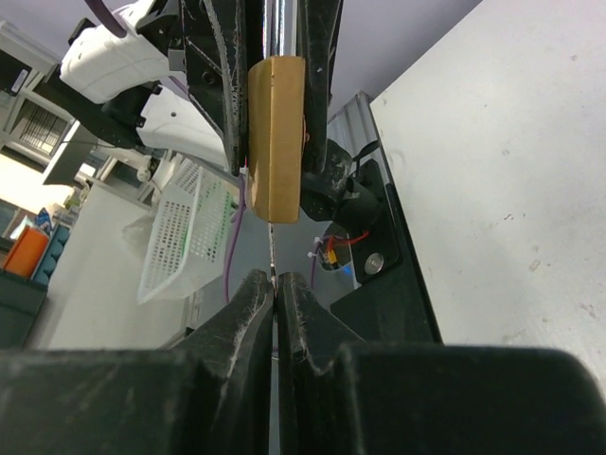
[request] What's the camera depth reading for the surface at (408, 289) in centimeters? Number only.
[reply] 48.0
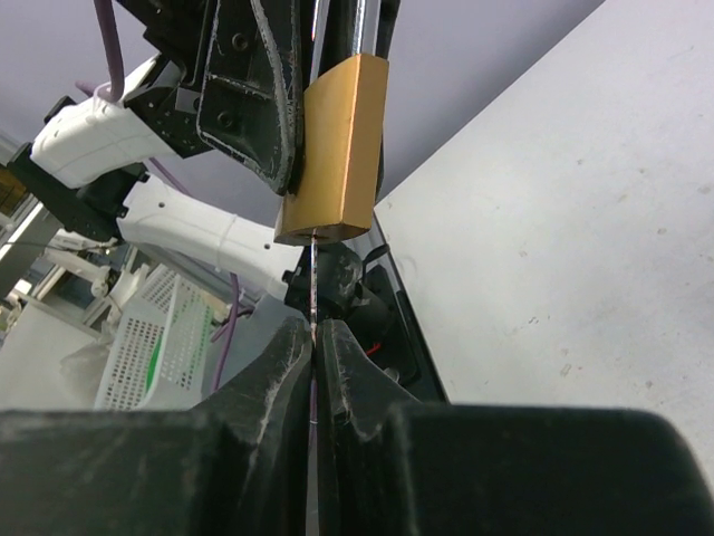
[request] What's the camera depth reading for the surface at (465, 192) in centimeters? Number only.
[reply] 64.8
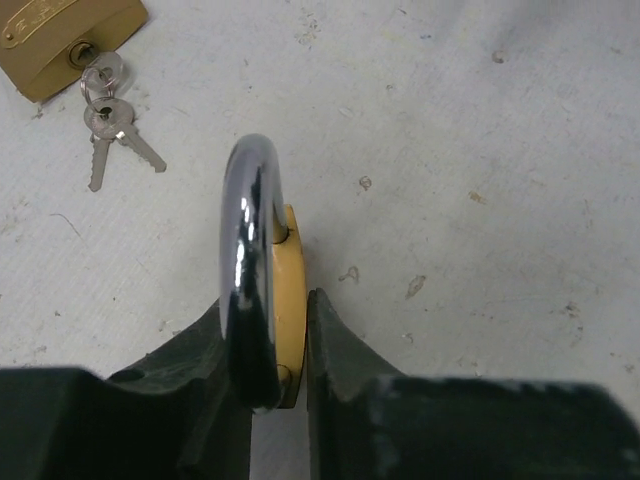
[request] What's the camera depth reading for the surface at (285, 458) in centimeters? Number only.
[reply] 15.1
